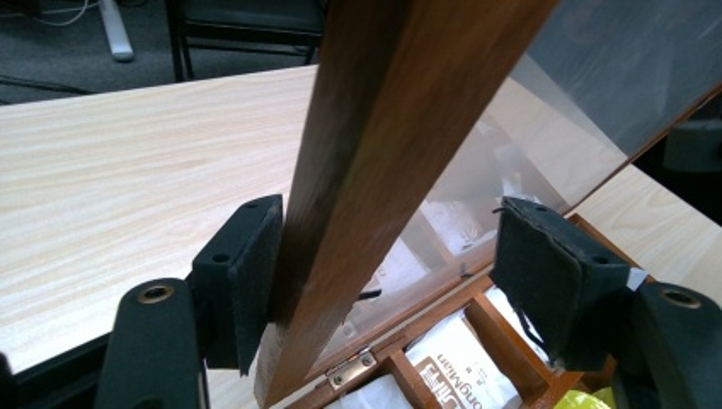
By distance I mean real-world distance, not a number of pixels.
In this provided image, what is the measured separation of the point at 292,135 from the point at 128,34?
1.534 m

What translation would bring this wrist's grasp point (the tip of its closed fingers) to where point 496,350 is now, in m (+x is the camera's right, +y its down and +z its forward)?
(0.064, 0.072, 0.088)

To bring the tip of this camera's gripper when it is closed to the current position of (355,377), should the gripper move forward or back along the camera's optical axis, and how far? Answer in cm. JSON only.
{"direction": "forward", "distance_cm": 5.4}

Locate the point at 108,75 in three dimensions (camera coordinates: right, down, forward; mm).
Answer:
(-879, -448, 1274)

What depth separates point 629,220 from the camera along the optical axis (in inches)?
14.95

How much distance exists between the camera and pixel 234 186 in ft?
0.957

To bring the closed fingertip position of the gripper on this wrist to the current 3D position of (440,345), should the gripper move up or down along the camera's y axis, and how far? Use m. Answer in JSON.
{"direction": "down", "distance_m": 0.069}

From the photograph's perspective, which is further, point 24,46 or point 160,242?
point 24,46

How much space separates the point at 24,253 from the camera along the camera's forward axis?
221 millimetres

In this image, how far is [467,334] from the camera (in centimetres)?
20.6

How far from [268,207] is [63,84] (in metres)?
1.508

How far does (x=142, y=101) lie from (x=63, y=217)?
0.451ft

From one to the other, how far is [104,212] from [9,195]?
59 millimetres

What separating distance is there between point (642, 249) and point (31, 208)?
19.81 inches

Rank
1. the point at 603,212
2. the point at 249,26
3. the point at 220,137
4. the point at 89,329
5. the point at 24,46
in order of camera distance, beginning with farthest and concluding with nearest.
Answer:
the point at 24,46 > the point at 249,26 > the point at 603,212 > the point at 220,137 > the point at 89,329

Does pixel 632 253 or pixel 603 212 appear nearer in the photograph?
pixel 632 253

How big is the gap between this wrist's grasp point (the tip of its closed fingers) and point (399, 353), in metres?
0.092

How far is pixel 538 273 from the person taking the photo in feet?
0.267

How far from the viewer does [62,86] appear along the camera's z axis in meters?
1.183

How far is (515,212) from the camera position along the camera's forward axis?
0.091m

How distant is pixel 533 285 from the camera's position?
0.273 ft

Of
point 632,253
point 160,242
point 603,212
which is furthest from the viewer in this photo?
point 603,212

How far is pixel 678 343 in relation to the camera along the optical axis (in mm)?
53

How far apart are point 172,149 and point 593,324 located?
315 millimetres

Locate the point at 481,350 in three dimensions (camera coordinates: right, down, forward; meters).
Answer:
(0.066, 0.080, 0.202)

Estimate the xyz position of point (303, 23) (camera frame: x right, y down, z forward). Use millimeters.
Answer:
(-152, -484, 981)

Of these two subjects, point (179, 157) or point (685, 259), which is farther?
point (685, 259)
